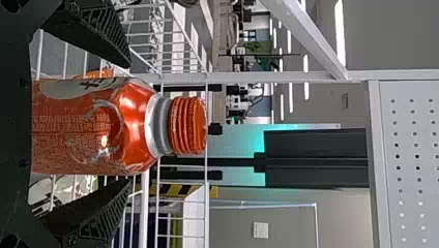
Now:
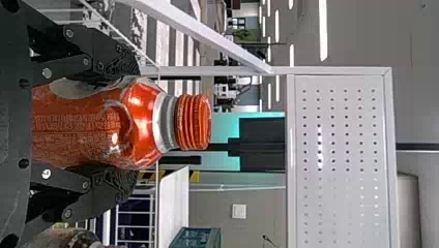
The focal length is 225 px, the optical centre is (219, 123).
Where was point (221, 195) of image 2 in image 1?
[241, 213]
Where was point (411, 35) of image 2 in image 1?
out of view
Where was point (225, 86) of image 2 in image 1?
[237, 97]
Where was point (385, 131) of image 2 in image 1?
out of view
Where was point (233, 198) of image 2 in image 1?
[254, 216]
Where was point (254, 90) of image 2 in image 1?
[265, 101]
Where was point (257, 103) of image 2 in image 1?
[269, 115]
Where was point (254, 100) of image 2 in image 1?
[266, 112]
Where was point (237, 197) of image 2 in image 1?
[258, 215]
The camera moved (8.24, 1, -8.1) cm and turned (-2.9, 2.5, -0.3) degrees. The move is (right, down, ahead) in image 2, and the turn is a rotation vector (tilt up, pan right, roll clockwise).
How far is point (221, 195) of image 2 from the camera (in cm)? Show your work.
In image 1: (241, 213)
Lens distortion: small
With the camera's turn undone = (241, 213) rotated by (2.9, -2.5, 0.3) degrees = (230, 200)
Shift in x = 230 - 221 = 9 px, too small to triangulate
Depth ≈ 202.9 cm
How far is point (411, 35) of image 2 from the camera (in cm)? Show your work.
In image 1: out of view, so can't triangulate
Depth ≈ 198.2 cm
